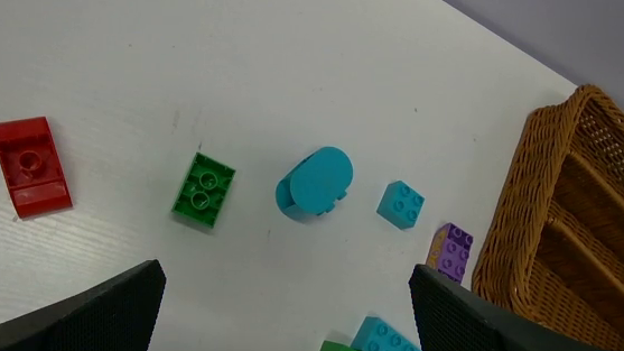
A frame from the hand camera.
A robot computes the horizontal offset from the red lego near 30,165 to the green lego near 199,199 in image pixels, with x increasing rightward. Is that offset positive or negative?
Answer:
positive
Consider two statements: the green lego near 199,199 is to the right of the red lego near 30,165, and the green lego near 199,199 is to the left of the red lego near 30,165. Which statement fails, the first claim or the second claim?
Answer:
the second claim
